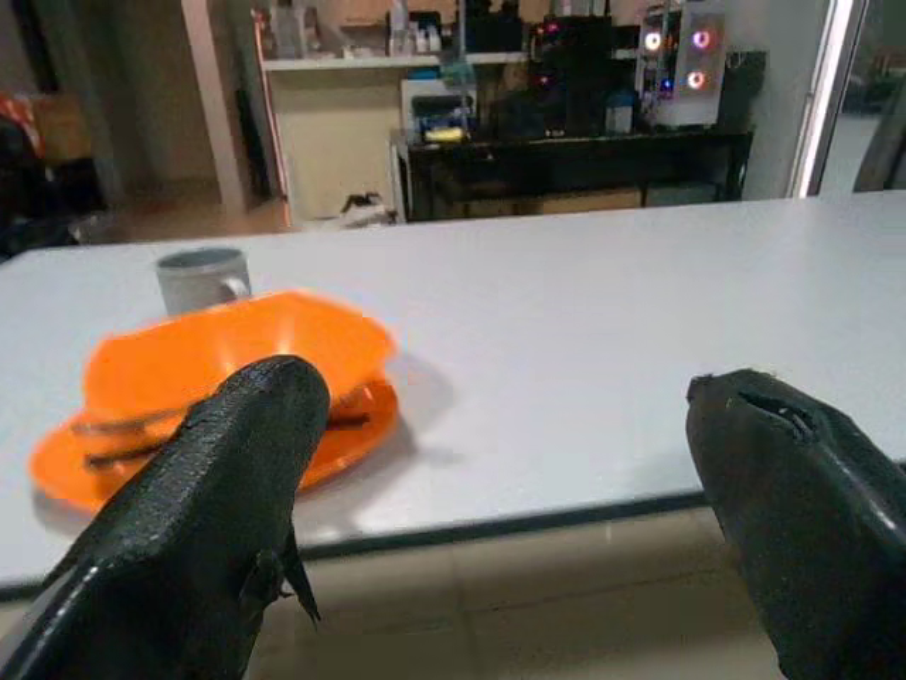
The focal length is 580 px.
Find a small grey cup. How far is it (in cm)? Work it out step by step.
Location: (198, 276)
Endpoints: (160, 288), (246, 266)
Size in the image = sqrt((246 - 160)**2 + (288 - 266)**2) = 89 px
Real size ~ 7.3 cm
Distance = focal length * real size / size in the image = 580 * 7.3 / 89 = 47.6 cm
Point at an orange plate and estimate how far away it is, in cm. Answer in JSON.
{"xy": [344, 442], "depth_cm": 36.8}
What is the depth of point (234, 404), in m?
0.079
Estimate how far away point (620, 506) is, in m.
0.319
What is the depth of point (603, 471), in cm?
35.0
